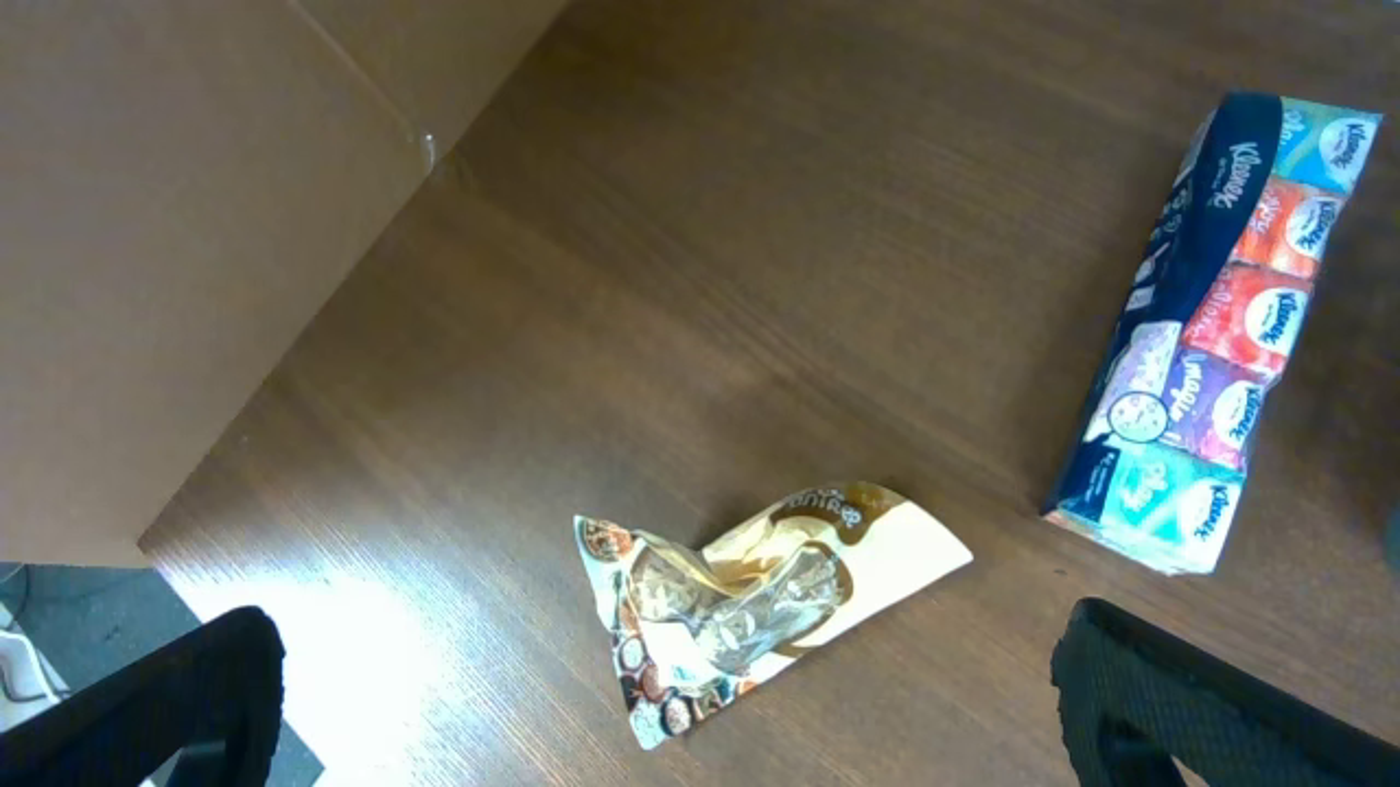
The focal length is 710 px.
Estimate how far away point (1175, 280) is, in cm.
38.0
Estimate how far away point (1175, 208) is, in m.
0.419
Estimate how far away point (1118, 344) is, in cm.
39.5
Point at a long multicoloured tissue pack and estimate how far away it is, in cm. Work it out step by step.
Location: (1212, 315)
Edge pixels: (1124, 554), (1297, 101)
Span in the image = √((1297 - 1124)² + (554 - 101)²) = 485 px
Physical span ≈ 26.8 cm
Distance from the camera = focal length · physical span / span in the image = 710 · 26.8 / 485 = 39.2 cm
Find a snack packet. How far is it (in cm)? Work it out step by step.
Location: (716, 613)
Edge pixels: (611, 633), (951, 534)
Span in the image = √((951 - 611)² + (633 - 534)²) = 354 px
Physical span ≈ 19.9 cm
Distance from the camera = focal length · physical span / span in the image = 710 · 19.9 / 354 = 39.9 cm
